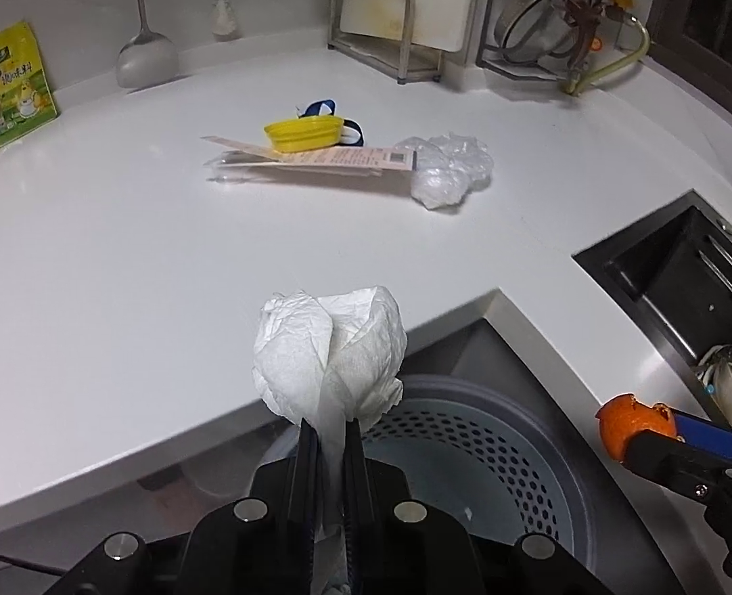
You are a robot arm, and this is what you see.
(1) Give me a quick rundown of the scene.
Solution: This is a kitchen counter with a white top, seen from above a gripper. A few small items and packaging sit on the counter, with a ladle and racks along the back and a sink at the right. A second tool or gripper pokes in at the lower right.
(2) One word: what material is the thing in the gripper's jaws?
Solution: Paper
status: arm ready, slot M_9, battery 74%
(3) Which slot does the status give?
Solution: Slot M_9
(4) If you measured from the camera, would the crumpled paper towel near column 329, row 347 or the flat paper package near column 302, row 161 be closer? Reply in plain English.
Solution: It looks like the crumpled paper towel is nearer.
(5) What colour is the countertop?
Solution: The countertop is white.
